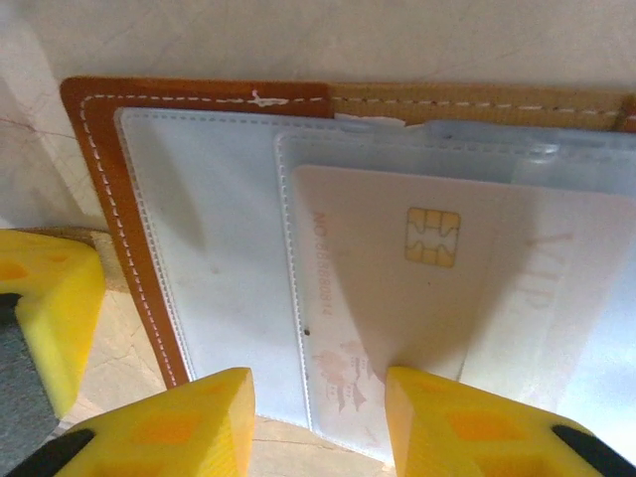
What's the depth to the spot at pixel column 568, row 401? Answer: 0.091 m.
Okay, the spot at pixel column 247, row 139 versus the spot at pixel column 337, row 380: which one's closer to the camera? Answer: The spot at pixel column 247, row 139.
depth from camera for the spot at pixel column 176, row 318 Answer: 0.114 m.
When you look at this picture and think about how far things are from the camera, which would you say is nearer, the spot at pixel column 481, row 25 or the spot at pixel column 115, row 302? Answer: The spot at pixel column 481, row 25.
